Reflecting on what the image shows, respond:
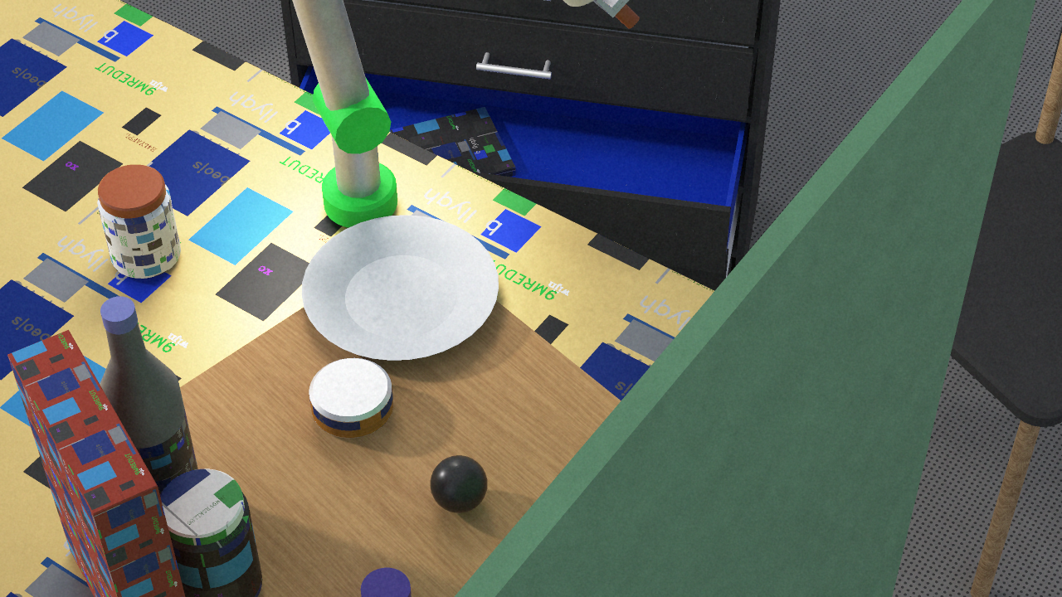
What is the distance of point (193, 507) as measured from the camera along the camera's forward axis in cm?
175.1

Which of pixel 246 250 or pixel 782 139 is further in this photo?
pixel 782 139

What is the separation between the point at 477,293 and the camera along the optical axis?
2096 millimetres

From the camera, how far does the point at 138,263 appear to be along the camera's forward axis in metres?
2.105

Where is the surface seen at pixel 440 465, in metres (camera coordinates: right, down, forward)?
(-0.088, 0.164, 1.892)

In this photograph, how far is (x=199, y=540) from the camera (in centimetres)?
173.3

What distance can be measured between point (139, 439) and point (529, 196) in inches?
49.06

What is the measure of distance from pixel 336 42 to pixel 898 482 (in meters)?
0.746

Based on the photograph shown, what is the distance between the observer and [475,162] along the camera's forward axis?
10.218ft

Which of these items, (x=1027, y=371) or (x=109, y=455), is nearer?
(x=109, y=455)

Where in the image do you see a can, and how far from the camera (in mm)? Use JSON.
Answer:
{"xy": [351, 398], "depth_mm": 1969}

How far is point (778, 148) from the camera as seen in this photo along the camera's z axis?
11.884 feet

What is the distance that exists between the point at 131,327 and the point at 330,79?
0.439 meters

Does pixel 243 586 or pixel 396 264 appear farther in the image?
pixel 396 264

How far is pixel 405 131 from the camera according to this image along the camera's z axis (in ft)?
10.380

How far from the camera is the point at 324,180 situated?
2.184 meters

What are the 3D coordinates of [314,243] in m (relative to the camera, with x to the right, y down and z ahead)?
(-0.243, -0.062, 2.165)

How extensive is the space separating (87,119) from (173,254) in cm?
27.8

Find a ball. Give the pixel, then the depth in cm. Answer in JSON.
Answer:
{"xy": [459, 483], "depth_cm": 187.6}
